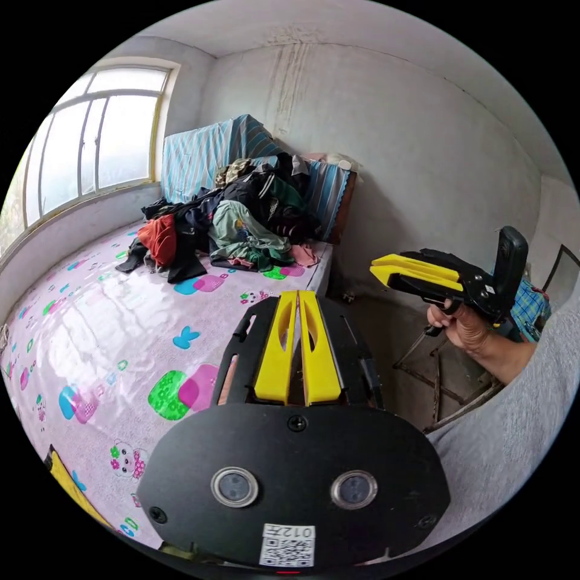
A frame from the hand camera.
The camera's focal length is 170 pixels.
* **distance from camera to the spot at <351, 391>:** 62 millimeters
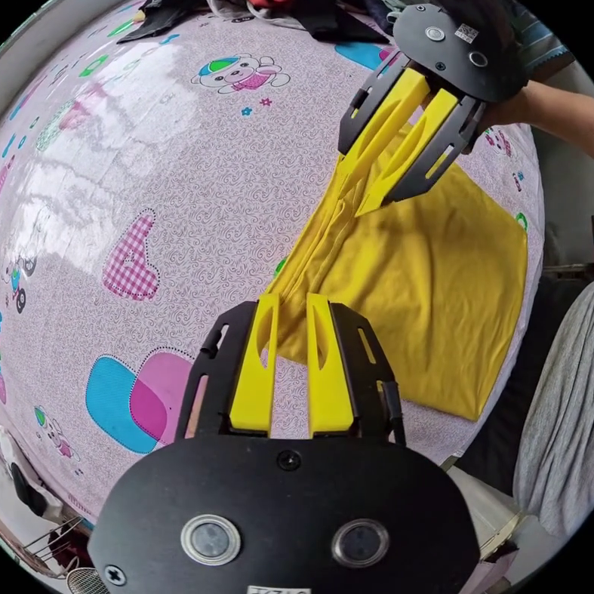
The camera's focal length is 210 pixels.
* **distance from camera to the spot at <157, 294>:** 181 millimeters
